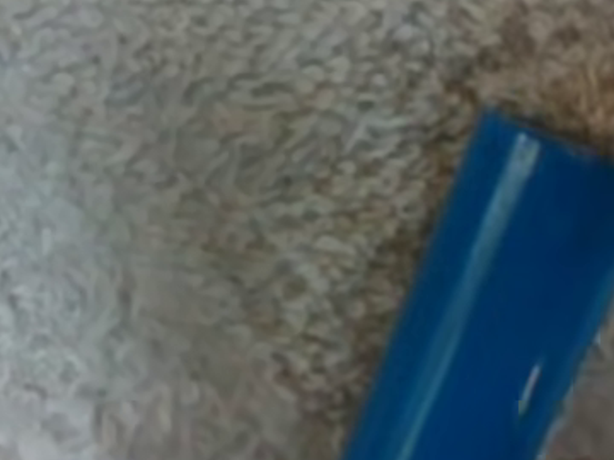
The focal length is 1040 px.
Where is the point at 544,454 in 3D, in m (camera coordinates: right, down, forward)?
(0.026, 0.024, 0.112)

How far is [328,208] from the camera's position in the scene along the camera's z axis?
109 mm

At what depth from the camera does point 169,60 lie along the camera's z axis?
0.353 ft

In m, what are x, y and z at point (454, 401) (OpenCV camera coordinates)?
(0.014, 0.016, 0.097)

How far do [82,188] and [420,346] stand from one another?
0.132 feet

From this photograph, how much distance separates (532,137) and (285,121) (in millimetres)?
27

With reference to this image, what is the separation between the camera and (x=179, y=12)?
0.106m

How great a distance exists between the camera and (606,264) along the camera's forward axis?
95 millimetres

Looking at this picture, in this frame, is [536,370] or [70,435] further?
[70,435]

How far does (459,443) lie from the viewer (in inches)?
3.87

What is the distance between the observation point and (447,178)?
0.350 ft

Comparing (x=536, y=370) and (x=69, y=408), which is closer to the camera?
(x=536, y=370)

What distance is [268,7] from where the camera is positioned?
105 millimetres

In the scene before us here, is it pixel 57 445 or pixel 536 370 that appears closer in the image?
pixel 536 370

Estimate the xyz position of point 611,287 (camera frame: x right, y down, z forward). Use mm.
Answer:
(28, 5, 97)

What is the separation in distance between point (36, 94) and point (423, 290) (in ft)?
0.149

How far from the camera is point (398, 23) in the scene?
104 millimetres

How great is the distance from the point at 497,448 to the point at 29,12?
0.064 meters

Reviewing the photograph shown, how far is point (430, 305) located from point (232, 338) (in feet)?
0.082

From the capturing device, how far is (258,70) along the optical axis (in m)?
0.107
